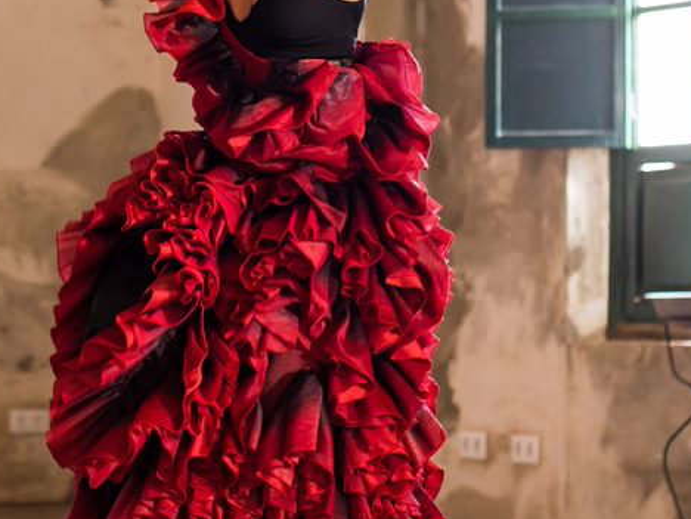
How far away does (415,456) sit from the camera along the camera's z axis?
3683 millimetres

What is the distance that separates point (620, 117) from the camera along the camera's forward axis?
23.2 ft

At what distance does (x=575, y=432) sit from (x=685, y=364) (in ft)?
1.74

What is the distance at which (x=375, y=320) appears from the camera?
3.70m

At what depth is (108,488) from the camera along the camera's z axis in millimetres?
3711

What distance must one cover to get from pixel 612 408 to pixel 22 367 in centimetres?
271

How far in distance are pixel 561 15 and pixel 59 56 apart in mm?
2502

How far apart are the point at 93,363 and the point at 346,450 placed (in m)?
0.46

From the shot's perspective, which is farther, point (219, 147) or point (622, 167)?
point (622, 167)

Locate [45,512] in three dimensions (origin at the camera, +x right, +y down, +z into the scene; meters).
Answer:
(-1.18, 1.00, 8.33)

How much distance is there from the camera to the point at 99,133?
8827 millimetres

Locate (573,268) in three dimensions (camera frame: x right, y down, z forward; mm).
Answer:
(758, 28, 7199)

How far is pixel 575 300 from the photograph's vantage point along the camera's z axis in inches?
284

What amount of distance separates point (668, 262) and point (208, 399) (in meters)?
3.75

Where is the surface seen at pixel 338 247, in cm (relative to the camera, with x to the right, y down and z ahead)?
(-1, -2, 371)

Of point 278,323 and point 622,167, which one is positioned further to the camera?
point 622,167

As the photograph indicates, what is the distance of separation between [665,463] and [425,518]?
3.24 metres

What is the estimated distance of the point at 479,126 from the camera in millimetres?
7458

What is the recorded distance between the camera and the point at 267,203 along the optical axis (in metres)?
3.75

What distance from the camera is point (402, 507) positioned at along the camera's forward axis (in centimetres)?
366
